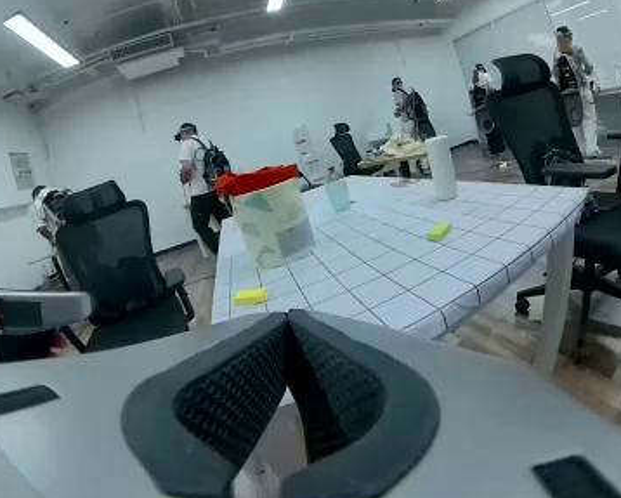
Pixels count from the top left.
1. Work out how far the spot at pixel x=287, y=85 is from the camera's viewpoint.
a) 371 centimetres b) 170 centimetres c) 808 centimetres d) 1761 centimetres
a)
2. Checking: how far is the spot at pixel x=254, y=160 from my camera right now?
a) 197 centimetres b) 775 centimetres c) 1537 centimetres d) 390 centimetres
d)
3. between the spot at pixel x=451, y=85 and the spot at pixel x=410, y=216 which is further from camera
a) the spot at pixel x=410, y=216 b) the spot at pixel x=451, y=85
b)
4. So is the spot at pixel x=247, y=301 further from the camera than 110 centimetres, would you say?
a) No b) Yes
a)
